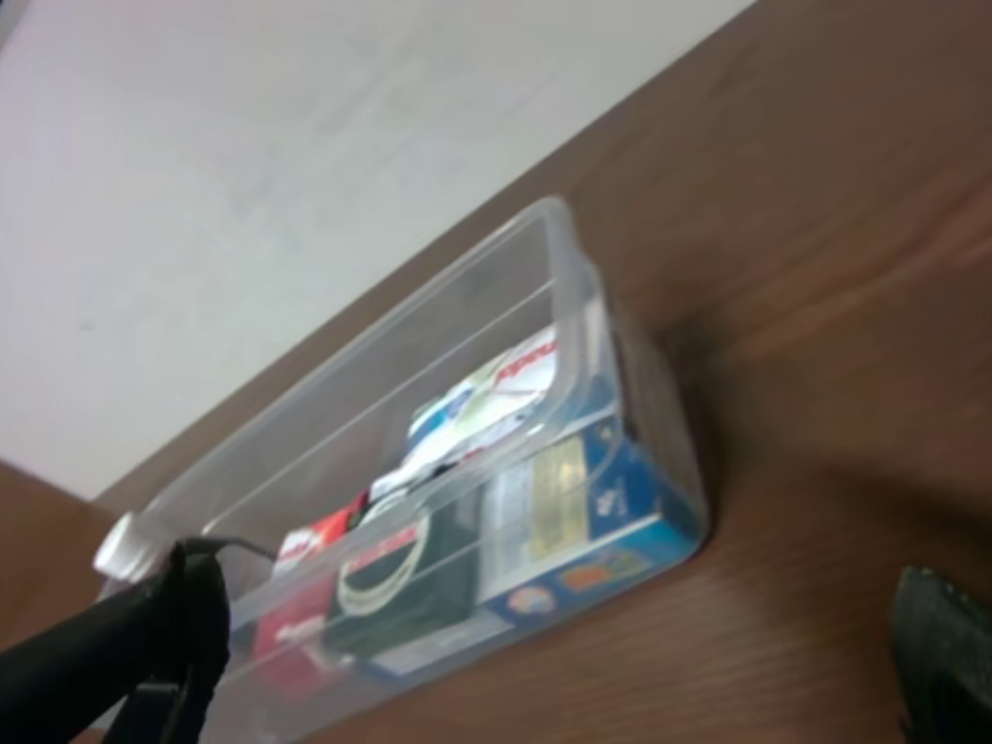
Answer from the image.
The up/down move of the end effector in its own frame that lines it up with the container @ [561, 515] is 8.8 centimeters down.
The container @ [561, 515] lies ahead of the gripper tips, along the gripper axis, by 14.1 centimeters.
